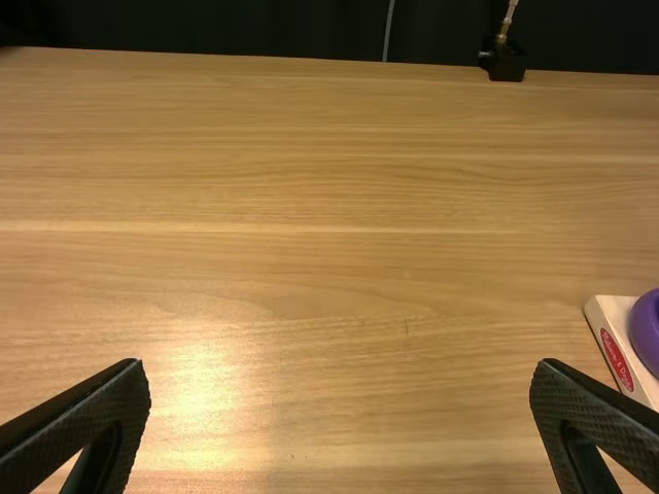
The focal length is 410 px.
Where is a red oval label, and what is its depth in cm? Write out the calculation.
Location: (616, 360)
Opposite edges: (602, 328), (630, 391)
Apparent span = sqrt((630 - 602)**2 + (391 - 328)**2) = 69 px
Real span ~ 3.8 cm
Depth = focal length * real span / apparent span = 410 * 3.8 / 69 = 22.6 cm
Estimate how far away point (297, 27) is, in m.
0.556
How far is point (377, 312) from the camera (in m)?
0.257
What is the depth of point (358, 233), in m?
0.309
